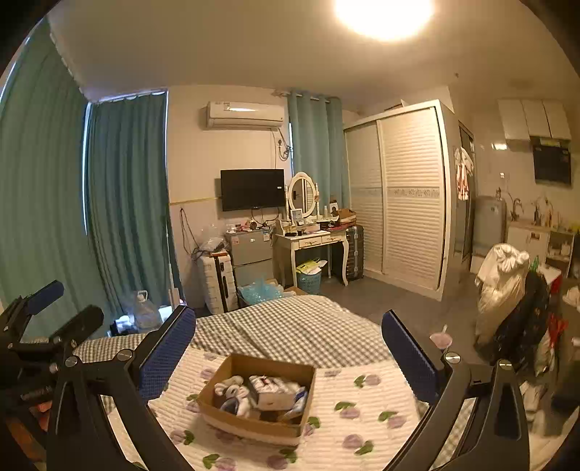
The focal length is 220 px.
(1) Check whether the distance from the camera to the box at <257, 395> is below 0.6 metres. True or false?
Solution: true
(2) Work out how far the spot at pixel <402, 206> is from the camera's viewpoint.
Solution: 2.22 metres
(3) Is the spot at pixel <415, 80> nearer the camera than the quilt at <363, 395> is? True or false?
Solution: false
